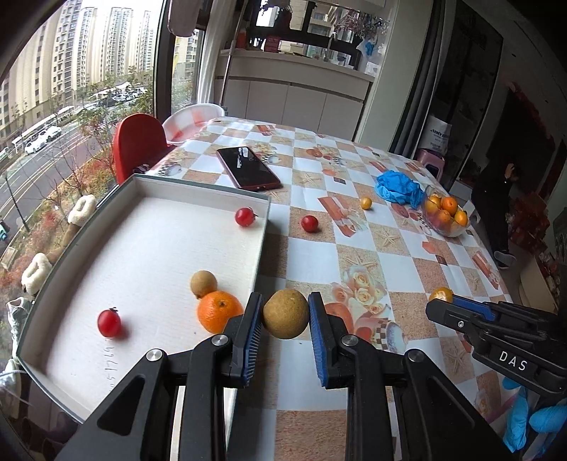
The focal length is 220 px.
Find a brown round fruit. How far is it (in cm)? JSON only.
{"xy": [285, 314], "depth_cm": 10.0}
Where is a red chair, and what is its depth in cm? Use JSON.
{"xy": [136, 145], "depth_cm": 69.8}
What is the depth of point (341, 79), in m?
1.208
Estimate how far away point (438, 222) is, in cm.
34.1
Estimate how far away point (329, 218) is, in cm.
31.4
